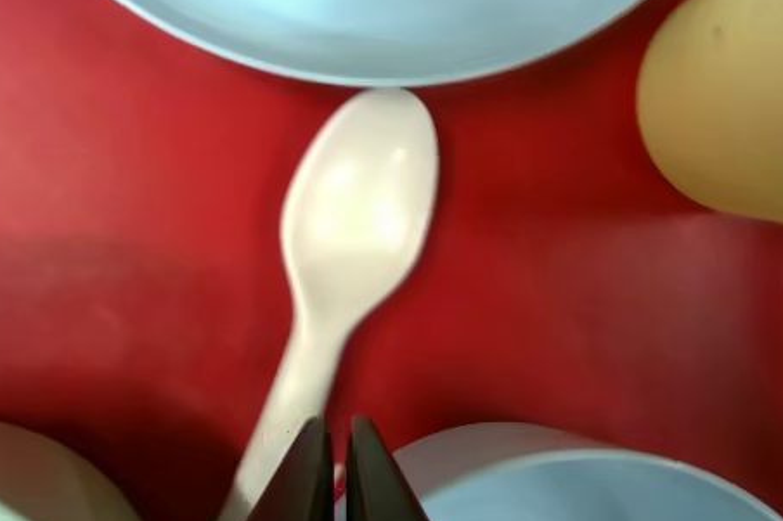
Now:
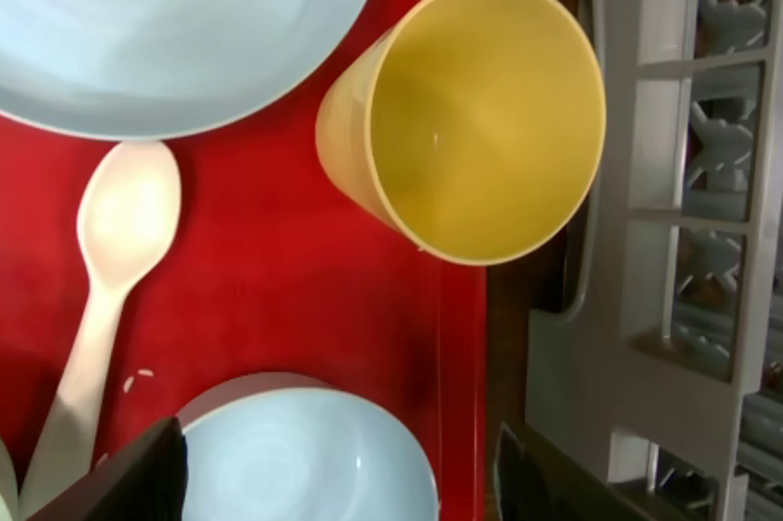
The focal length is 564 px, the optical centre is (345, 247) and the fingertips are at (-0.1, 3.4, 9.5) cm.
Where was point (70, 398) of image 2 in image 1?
[252, 490]
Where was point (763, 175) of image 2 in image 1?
out of view
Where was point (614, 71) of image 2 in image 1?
out of view
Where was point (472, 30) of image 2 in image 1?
out of view
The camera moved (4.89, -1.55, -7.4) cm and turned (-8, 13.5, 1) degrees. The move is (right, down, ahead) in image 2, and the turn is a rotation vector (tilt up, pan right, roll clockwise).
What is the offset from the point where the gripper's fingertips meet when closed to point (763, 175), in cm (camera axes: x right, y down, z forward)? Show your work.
In image 1: out of view, so can't triangulate
Depth by eye ≈ 16.6 cm
Right of the camera ≈ 12.5 cm
Down from the camera ≈ -2.1 cm
From the fingertips = (right, down, depth) − fingertips = (12.5, -2.1, 16.6) − (-0.1, 3.4, 9.5) = (12.6, -5.5, 7.1) cm
Would the fingertips close on that exact spot? no
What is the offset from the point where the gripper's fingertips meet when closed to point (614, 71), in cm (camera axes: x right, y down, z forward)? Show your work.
In image 1: out of view, so can't triangulate
Depth by eye ≈ 21.1 cm
Right of the camera = (x − centre x) × depth / focal length = (614 − 345) × 21.1 / 564 = 10.1 cm
Down from the camera = (y − centre y) × depth / focal length = (71 − 247) × 21.1 / 564 = -6.6 cm
From the fingertips = (right, down, depth) − fingertips = (10.1, -6.6, 21.1) − (-0.1, 3.4, 9.5) = (10.2, -10.0, 11.6) cm
Would the fingertips close on that exact spot? no
